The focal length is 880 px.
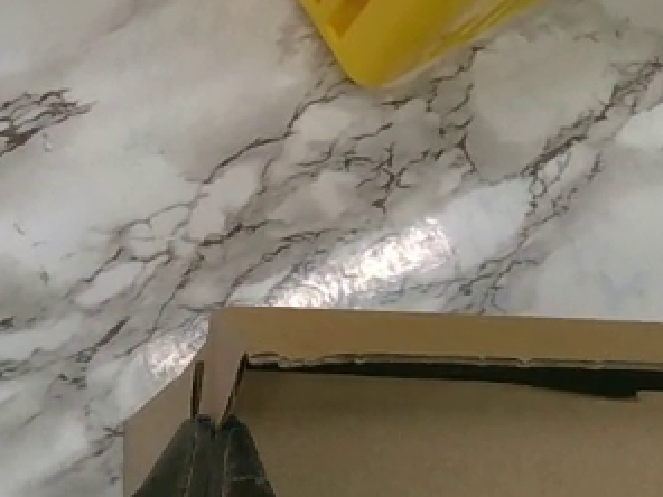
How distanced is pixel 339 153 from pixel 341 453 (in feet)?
0.55

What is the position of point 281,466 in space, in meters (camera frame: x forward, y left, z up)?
(0.165, 0.010, -0.042)

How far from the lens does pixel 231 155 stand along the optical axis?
1.003ft

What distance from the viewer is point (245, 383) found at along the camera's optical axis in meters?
0.16

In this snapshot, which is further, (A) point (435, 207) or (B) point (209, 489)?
(A) point (435, 207)

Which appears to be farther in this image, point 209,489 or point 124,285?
point 124,285

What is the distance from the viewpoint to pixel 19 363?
265mm

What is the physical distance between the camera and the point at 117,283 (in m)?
0.28

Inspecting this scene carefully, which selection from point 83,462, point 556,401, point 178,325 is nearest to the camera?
point 556,401

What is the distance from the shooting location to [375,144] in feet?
1.06

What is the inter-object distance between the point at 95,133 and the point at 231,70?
0.178 feet

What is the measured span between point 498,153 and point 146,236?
5.38 inches

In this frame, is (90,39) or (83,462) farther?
(90,39)

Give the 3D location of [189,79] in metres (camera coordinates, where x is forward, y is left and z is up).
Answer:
(0.308, 0.050, 0.058)

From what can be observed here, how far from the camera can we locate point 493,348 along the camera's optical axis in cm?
17.1

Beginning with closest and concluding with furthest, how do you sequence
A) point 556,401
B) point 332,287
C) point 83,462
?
point 556,401 < point 83,462 < point 332,287

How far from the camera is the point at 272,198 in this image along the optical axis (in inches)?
12.06

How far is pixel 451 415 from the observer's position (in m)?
0.17

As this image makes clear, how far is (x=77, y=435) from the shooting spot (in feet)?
0.87

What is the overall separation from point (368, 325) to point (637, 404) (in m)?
0.06

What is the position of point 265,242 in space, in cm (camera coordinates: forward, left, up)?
(30.1, 2.3, 0.2)

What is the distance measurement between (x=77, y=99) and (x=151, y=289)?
0.07 m

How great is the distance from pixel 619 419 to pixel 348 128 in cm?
16.7
